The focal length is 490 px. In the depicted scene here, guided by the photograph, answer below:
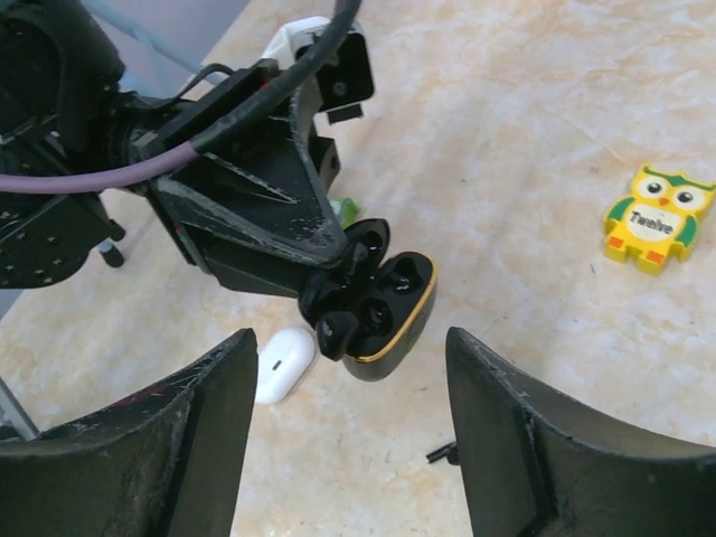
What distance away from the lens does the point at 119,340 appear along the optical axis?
0.495 m

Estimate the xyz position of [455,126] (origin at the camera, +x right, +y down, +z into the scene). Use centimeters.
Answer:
(8.9, -12.8, 43.8)

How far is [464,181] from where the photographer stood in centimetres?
40.7

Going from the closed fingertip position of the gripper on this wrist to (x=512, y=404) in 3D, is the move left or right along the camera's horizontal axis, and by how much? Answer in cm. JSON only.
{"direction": "right", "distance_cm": 3.0}

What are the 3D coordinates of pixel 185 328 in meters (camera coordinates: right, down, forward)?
(-0.165, 0.057, 0.464)

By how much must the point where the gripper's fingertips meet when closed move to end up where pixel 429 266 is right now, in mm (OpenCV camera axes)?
(30, -22, 41)

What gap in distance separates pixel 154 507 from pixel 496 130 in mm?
407

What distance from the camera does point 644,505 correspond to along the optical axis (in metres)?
0.049

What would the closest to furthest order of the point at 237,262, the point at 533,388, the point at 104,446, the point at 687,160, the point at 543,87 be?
the point at 104,446 < the point at 533,388 < the point at 237,262 < the point at 687,160 < the point at 543,87

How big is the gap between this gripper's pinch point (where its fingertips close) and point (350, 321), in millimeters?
24

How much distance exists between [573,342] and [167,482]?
0.963 ft

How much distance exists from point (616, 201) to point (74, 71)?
1.130 feet

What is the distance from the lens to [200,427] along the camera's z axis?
0.094 meters

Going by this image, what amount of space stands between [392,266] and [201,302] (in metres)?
0.326

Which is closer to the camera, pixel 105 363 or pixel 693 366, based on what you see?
pixel 693 366

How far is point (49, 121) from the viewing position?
0.238m

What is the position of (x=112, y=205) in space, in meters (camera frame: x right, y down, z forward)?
(-0.309, -0.080, 0.611)

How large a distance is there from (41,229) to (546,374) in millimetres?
308

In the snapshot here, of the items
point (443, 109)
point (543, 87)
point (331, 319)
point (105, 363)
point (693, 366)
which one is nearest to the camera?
point (331, 319)

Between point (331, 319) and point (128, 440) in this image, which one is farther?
point (331, 319)

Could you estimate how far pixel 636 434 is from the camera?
74 mm

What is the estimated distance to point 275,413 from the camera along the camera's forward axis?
1.257 feet

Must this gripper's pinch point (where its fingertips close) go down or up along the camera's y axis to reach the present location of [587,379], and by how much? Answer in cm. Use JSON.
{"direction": "down", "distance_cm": 4.9}

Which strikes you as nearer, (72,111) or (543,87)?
(72,111)

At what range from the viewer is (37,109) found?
0.233 m

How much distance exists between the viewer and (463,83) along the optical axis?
45.9 centimetres

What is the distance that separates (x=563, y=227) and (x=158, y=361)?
37.6cm
